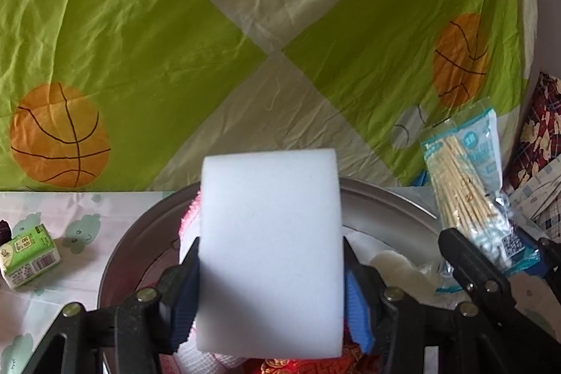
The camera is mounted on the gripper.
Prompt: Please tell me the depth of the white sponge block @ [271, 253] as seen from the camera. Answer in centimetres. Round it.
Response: I'd say 10 cm.

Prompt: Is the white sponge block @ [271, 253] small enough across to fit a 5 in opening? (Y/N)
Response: Y

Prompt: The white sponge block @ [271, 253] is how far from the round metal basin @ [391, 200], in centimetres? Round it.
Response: They're about 19 cm apart.

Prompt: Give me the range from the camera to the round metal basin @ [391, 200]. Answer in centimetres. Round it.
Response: 24 cm.

